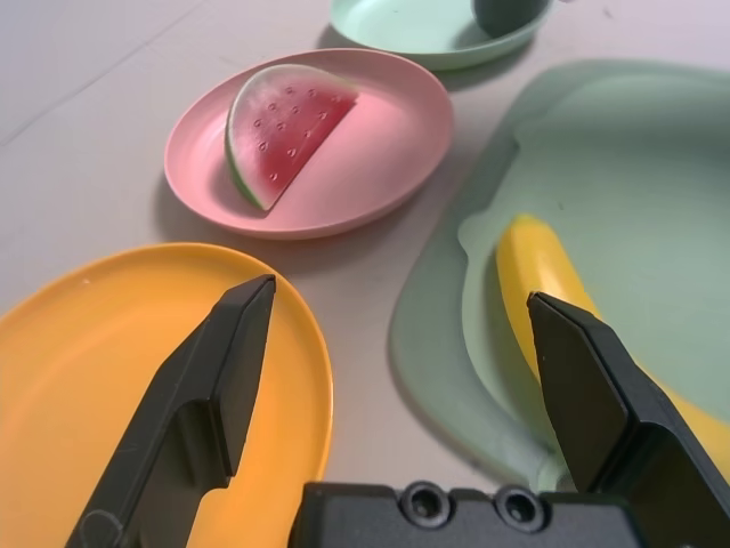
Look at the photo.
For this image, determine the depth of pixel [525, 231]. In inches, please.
8.8 in.
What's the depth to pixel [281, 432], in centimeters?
21.0 cm.
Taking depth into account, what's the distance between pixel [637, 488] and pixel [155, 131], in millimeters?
399 mm.
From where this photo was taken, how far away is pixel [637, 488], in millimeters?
81 mm.
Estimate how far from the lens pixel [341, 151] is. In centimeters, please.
32.3 cm.
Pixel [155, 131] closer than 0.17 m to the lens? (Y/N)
N.
